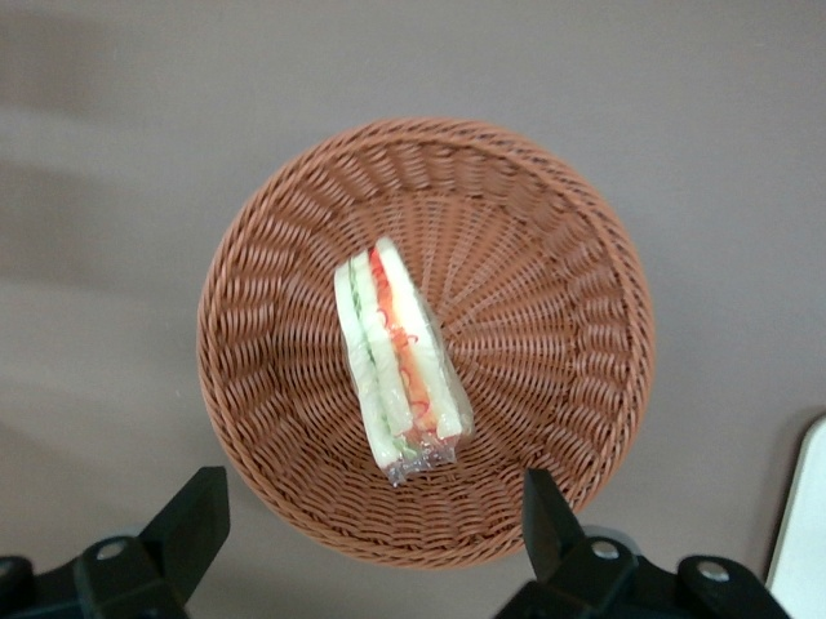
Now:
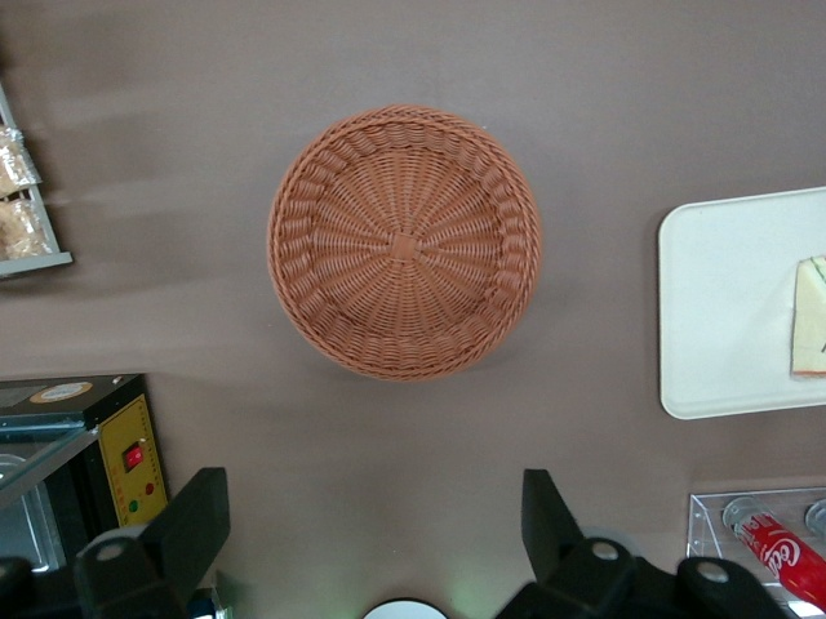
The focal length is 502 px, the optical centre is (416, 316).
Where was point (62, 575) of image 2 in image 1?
on the gripper
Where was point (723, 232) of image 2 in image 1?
out of view
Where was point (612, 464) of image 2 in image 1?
out of view
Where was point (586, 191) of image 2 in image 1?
[715, 345]
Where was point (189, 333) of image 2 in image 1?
[48, 366]
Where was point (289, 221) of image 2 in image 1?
[258, 247]
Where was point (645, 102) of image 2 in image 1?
out of view
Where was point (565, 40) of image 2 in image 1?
[748, 123]
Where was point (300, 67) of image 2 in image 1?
[354, 35]
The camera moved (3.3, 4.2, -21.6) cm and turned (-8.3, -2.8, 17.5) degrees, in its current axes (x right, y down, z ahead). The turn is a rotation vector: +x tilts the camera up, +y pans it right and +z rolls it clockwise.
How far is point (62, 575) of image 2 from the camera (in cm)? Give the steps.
In image 1: it moves with the camera, so can't triangulate
Estimated depth ≈ 10.5 cm
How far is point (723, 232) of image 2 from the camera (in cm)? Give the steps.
In image 1: out of view, so can't triangulate
Estimated depth ≈ 57.4 cm
